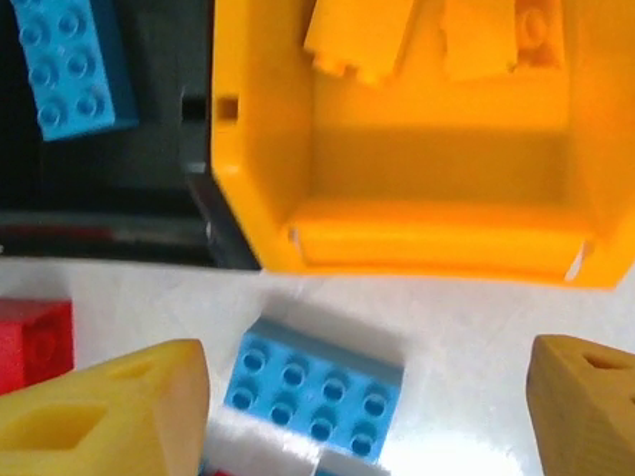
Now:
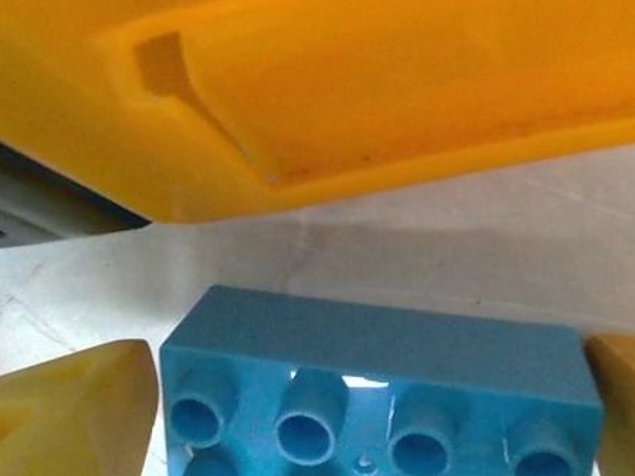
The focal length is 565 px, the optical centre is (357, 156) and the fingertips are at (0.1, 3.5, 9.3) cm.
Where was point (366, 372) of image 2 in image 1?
[318, 358]
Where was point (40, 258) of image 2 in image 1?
[186, 277]
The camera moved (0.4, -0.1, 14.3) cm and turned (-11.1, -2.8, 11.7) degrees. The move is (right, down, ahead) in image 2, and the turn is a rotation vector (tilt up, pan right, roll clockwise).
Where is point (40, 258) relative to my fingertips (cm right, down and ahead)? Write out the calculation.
In image 1: (186, 277)
Lens distortion: small
Without the rotation = (186, 277) rotated by (11.1, 2.8, -11.7) degrees = (236, 194)
Shift in x = 236 - 40 = 196 px
Pixels from centre = 236 - 357 = -121 px
Depth = (focal length * move right - pixels from centre * move ahead) / shift = (565 * 0.4 - (-121) * 14.3) / 196 = (226 - (-1730.3)) / 196 = 1956.3 / 196 = 10.0 cm
Right of the camera = (x - centre x) * depth / focal length = (40 - 357) * 10.0 / 565 = -5.6 cm
Down from the camera = (y - centre y) * depth / focal length = (258 - 156) * 10.0 / 565 = 1.8 cm
From the fingertips = (right, down, depth) - fingertips = (-5.6, 1.8, 10.0) - (0.1, 3.5, 9.3) = (-5.7, -1.7, 0.7) cm
If I closed now, would that point be between the fingertips? no
